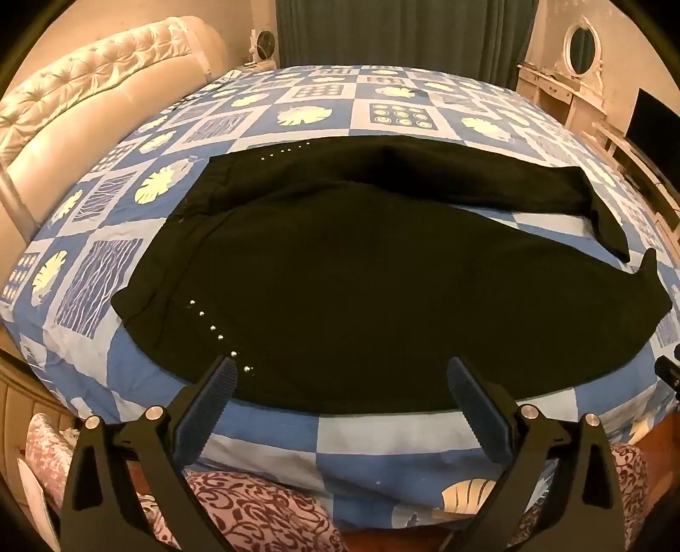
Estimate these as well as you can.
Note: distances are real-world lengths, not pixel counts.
Input: How far is the spot at pixel x=419, y=464 from the spot at pixel x=469, y=400?
Output: 9.0 centimetres
Input: Let me know the depth of the spot at pixel x=386, y=502.
Output: Around 12.1 centimetres.
Input: depth from camera for the spot at pixel x=503, y=273
Output: Roughly 21.6 centimetres from the viewpoint.
